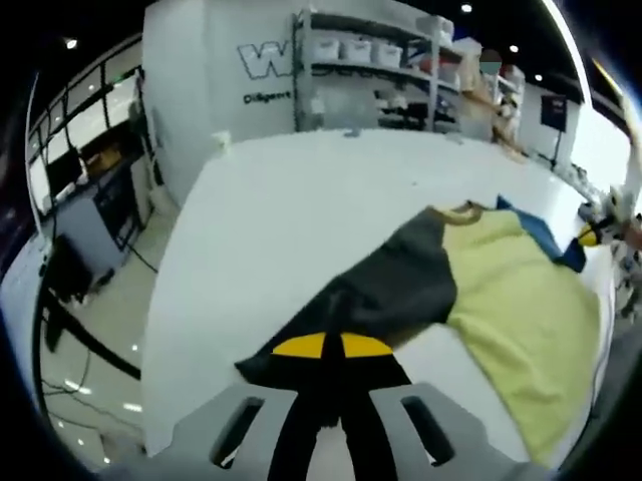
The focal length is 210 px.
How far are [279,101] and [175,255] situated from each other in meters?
2.424

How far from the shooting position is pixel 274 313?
0.658 feet

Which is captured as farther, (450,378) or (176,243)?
(176,243)

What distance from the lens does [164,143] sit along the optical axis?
5.229 feet

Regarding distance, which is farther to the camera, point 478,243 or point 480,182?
point 480,182

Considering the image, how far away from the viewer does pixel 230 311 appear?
0.199 meters

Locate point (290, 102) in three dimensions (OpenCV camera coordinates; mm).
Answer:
(-413, -1602, 2084)

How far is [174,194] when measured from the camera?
197.0cm

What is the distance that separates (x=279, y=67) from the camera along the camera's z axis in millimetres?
1780

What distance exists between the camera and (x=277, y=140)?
2.387 ft

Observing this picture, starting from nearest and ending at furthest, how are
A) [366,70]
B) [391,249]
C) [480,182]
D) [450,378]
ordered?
[450,378] → [391,249] → [480,182] → [366,70]

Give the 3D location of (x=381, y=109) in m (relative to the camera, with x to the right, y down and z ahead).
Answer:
(0.625, -1.473, 2.020)

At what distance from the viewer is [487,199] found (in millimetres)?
398

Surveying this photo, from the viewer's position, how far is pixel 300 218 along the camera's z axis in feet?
1.064

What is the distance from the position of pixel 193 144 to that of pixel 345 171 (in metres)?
2.149

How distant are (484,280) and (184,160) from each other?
2540mm

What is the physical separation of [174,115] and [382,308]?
246.4 cm
